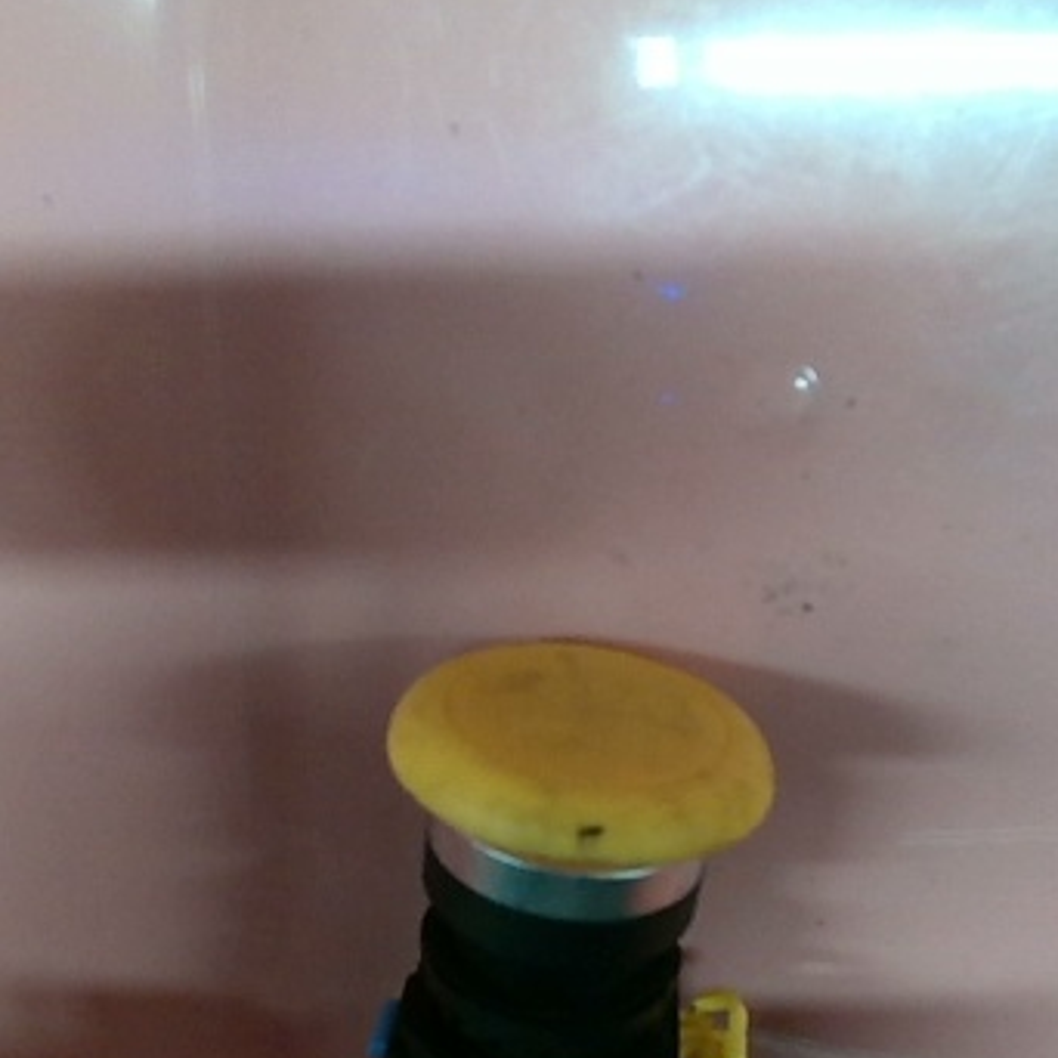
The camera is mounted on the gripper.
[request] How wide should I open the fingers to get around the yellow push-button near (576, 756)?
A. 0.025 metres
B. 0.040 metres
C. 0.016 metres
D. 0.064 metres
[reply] B
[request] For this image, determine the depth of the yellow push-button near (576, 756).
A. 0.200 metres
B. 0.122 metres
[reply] B
